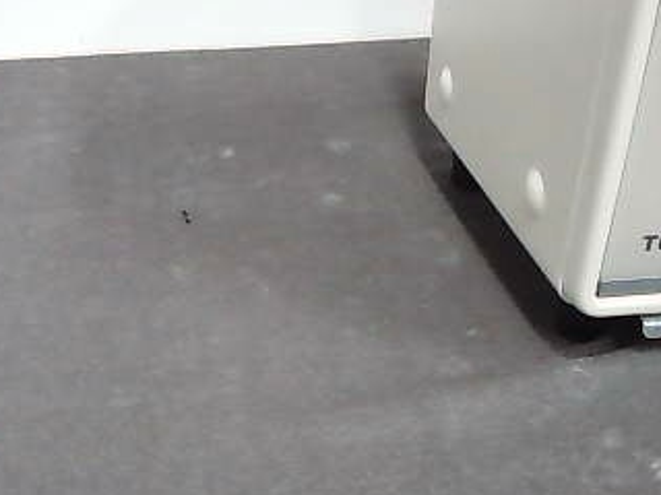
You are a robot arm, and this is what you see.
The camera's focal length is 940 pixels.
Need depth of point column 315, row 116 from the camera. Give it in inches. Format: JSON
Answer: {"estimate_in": 23.6}
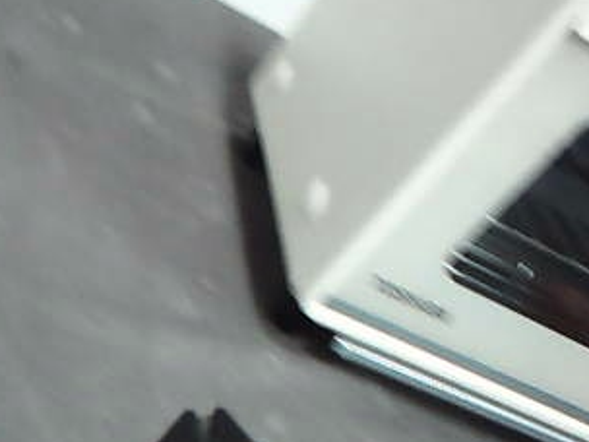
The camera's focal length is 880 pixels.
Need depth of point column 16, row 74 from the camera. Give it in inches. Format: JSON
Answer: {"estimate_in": 16.8}
